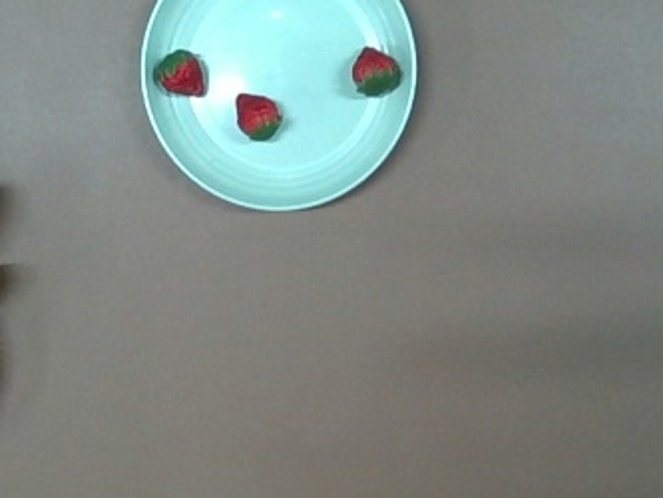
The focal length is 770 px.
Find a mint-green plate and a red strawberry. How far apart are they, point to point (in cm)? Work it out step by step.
Mint-green plate: at (277, 6), depth: about 56.5 cm
Red strawberry: at (255, 112), depth: about 55.4 cm
Gap across the image: about 8.2 cm
Depth gap = 56.5 - 55.4 = 1.1 cm
Straight-line distance = sqrt(gap across the image^2 + depth gap^2) = sqrt(8.2^2 + 1.1^2) = 8.3 cm
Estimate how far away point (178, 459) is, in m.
0.635
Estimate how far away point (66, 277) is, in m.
0.612
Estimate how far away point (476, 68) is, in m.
0.572
